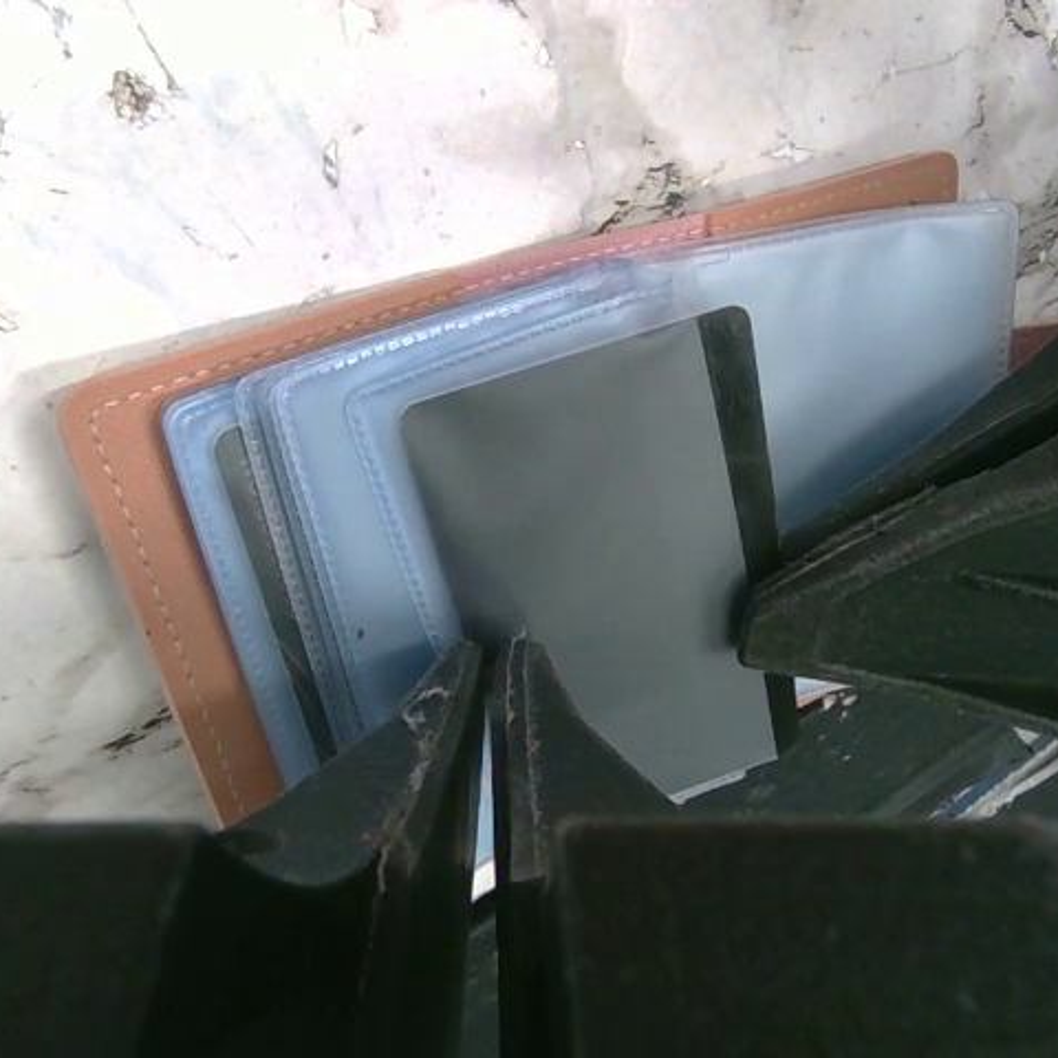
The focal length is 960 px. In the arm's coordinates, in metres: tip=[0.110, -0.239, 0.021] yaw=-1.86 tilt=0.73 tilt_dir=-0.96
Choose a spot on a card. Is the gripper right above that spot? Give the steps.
Card: at (589, 530)
Spot straight below the gripper: (455, 628)
Gap right in the image ≈ 0.016 m
Gap up in the image ≈ 0.020 m
Image right, in the arm's axes = (cos(yaw), sin(yaw)) = (cos(-1.86), sin(-1.86)) = (-0.285, -0.958)
Image up, in the arm's axes = (-sin(yaw), cos(yaw)) = (0.958, -0.285)
Move = gap right × image right + gap up × image up = 0.016 × (-0.285, -0.958) + 0.020 × (0.958, -0.285) = (0.015, -0.021) m
Goal = tip + move = (0.110, -0.239) + (0.015, -0.021) = (0.125, -0.260) m
Length of the move = √(0.015² + (-0.021)²) = 0.026 m
Lined up (within 0.02 m)? 0.026 ≥ 0.02, so no
